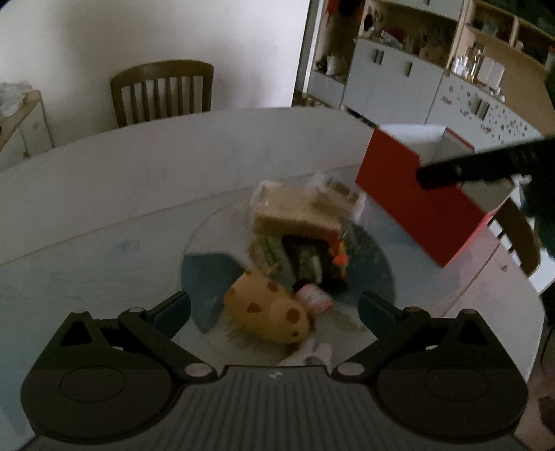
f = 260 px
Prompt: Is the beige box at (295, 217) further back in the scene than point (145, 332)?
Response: Yes

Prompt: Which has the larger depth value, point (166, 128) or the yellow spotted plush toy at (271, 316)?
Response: Point (166, 128)

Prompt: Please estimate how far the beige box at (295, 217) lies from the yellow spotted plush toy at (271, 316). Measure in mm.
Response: 128mm

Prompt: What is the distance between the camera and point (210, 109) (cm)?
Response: 107.4cm

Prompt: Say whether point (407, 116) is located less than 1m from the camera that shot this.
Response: No

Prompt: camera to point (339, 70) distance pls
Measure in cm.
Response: 252.9cm

